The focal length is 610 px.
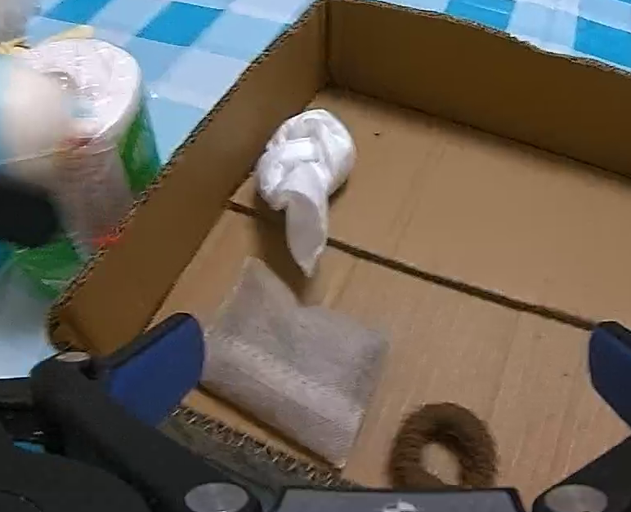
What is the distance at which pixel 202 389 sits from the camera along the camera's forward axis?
0.882 ft

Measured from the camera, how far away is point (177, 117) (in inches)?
15.48

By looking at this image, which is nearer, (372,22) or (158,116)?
(372,22)

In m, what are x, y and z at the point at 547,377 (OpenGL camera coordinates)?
(0.104, -0.058, -0.262)

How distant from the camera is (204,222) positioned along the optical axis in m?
0.308

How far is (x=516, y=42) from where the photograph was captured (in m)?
0.305

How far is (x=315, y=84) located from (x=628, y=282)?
0.727 ft

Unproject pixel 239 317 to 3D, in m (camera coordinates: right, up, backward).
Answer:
(-0.034, -0.028, -0.273)

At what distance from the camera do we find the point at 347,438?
24.3cm

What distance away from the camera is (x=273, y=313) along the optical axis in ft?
0.888

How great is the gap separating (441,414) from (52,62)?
0.246 metres

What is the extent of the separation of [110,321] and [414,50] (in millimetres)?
225

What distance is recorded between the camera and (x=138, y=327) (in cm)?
28.0

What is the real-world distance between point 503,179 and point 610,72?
87mm

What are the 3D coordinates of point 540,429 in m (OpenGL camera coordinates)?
(0.096, -0.079, -0.248)

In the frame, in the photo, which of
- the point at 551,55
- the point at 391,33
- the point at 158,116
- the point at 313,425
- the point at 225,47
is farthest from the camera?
the point at 225,47

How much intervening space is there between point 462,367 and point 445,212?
0.298 feet

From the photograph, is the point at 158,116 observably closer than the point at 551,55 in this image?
No

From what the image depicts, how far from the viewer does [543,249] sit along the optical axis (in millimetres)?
304

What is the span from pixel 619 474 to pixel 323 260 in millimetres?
249

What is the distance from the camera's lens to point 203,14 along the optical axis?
18.26 inches

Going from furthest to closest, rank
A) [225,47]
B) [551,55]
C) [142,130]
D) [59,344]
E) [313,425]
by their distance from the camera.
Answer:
[225,47] → [551,55] → [142,130] → [313,425] → [59,344]

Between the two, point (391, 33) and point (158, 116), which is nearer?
point (391, 33)
